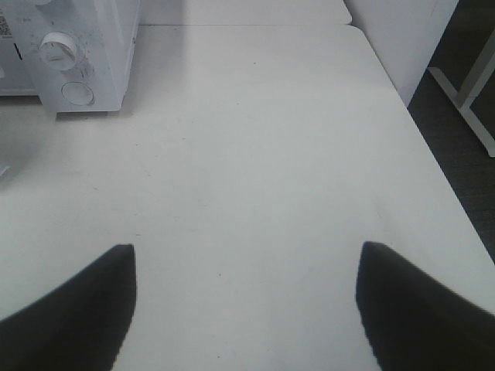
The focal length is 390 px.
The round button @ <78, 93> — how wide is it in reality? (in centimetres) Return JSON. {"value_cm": 3.6}
